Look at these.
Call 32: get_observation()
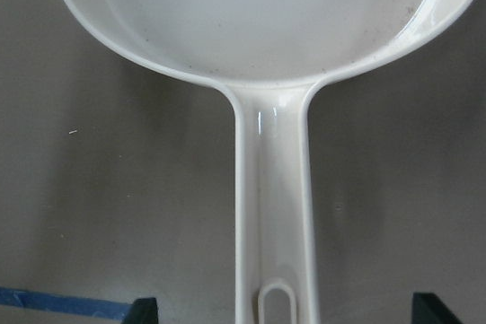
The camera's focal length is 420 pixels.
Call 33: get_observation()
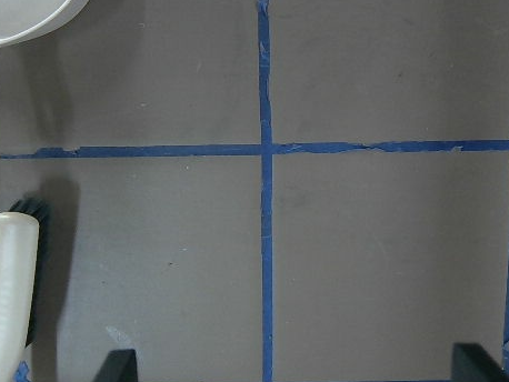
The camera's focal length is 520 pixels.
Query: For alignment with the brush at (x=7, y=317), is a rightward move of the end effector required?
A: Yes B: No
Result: B
